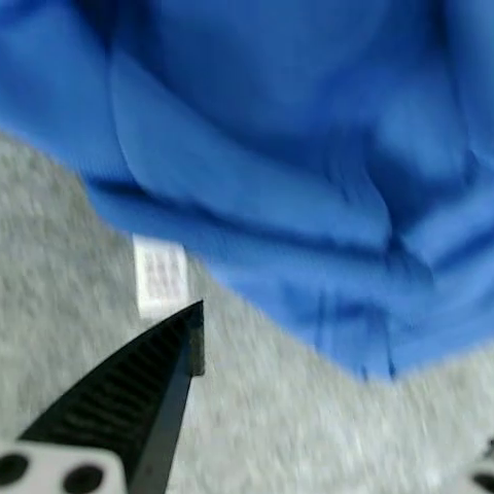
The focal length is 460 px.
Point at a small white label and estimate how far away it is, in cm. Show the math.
Location: (157, 272)
Endpoints: (136, 278), (187, 272)
Apparent size = sqrt((187 - 136)**2 + (278 - 272)**2) = 51 px
True size ~ 1.8 cm
Depth = focal length * true size / apparent size = 460 * 1.8 / 51 = 16.2 cm
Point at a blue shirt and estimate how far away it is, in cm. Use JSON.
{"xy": [310, 154], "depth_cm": 13.9}
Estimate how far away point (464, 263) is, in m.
0.16
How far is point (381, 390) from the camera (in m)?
0.18
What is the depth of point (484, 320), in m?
0.17
